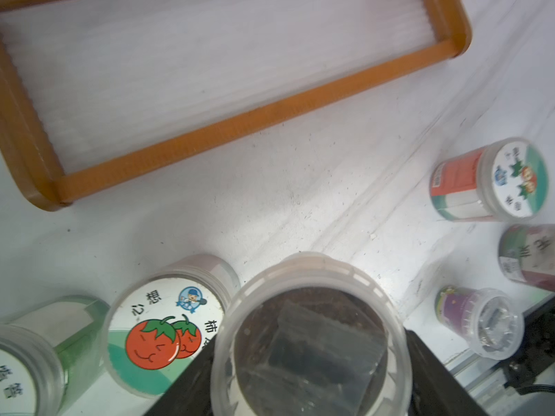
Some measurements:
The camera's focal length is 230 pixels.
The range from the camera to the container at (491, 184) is 223 mm.
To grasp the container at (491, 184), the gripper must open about 75 mm.
